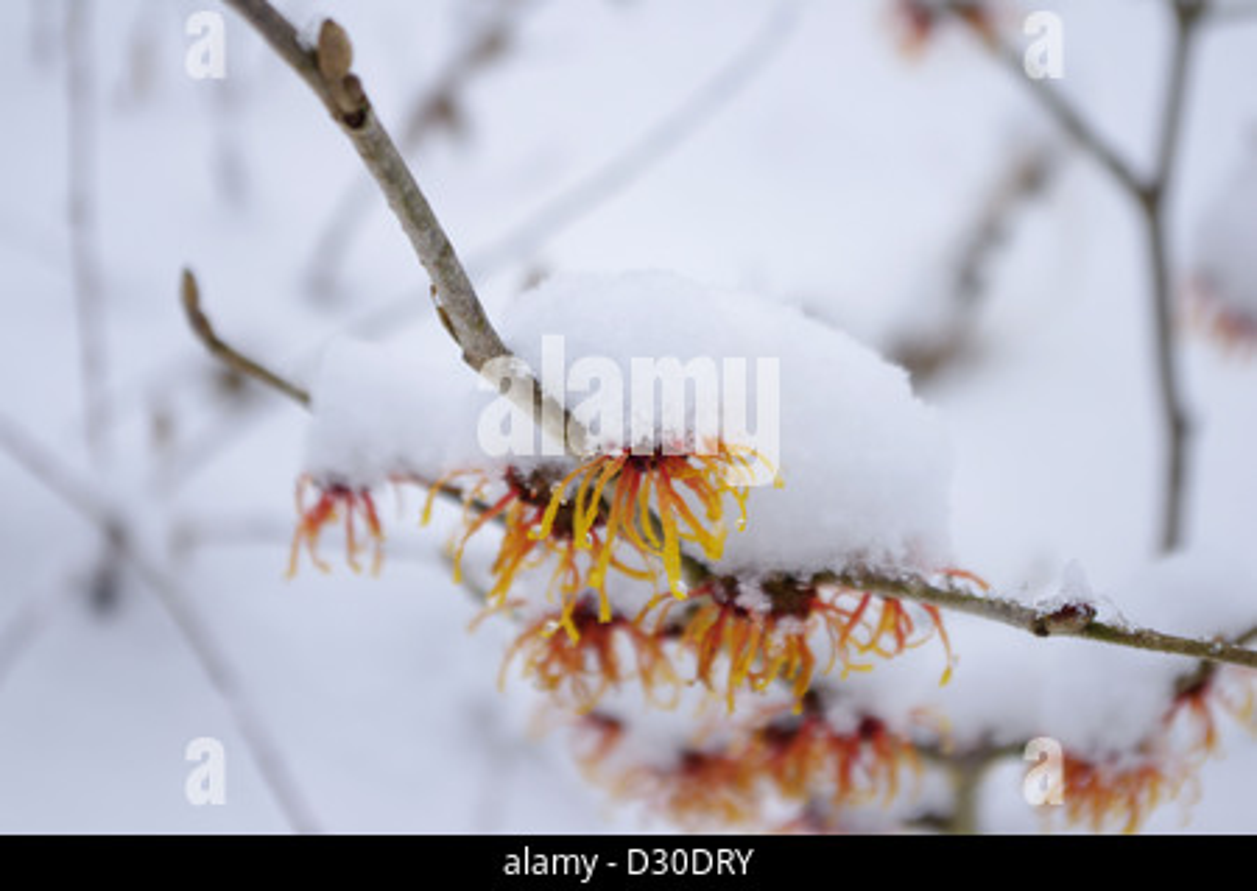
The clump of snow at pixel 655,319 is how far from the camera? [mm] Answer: 148 millimetres.
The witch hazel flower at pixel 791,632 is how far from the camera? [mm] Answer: 156 millimetres.
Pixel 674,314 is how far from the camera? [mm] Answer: 148 millimetres.
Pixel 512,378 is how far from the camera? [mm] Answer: 132 millimetres.
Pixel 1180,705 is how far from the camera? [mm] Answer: 177 millimetres.
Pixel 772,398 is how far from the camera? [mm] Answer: 153 millimetres.
